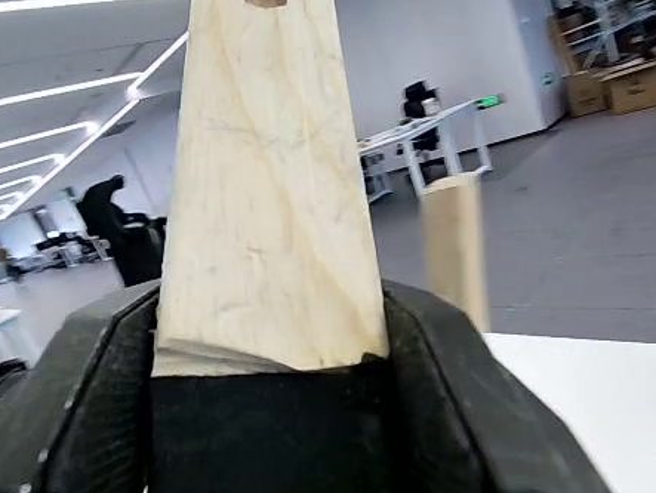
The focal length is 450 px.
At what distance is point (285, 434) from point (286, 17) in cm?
8.4

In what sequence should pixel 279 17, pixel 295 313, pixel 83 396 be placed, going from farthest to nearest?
pixel 279 17
pixel 295 313
pixel 83 396

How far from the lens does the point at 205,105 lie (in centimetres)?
8.7

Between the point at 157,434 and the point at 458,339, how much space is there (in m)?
0.047

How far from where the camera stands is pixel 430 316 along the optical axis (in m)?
0.071

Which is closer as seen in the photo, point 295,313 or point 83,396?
point 83,396

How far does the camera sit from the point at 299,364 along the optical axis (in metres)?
0.071

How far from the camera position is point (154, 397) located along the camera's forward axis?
67 millimetres

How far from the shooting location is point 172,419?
0.219 feet

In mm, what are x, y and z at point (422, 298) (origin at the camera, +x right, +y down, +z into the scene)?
(15, 9, 76)

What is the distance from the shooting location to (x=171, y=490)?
0.064 m

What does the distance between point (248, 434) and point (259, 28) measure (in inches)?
3.16

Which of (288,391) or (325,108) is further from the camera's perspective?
(325,108)

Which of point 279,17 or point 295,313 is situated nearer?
point 295,313

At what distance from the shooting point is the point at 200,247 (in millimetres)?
76

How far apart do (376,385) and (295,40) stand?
0.072 metres

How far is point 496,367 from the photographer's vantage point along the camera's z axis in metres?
0.063

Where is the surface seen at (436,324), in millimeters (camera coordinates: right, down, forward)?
(16, 12, 69)

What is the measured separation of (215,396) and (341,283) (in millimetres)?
28

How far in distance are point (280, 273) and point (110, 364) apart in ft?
0.100

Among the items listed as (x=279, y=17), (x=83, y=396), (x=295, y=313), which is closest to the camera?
(x=83, y=396)

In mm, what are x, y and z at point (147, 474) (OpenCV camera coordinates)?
(-28, 36, 66)

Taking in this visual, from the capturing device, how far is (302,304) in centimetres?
7.5
